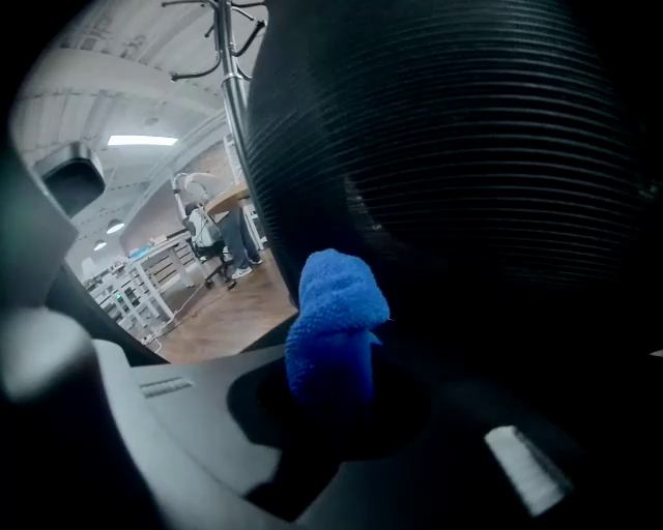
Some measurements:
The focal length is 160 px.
camera to point (x=234, y=307) distance pls
Answer in inches. Format: JSON
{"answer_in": 47.4}

camera to point (x=237, y=328) distance pls
Answer in inches. Format: JSON
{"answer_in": 37.8}

camera to point (x=205, y=334) distance pls
Answer in inches. Format: JSON
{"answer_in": 37.4}

camera to point (x=230, y=274) distance pls
Answer in inches. Format: JSON
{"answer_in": 68.0}

camera to point (x=255, y=320) distance pls
Answer in inches. Format: JSON
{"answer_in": 39.9}

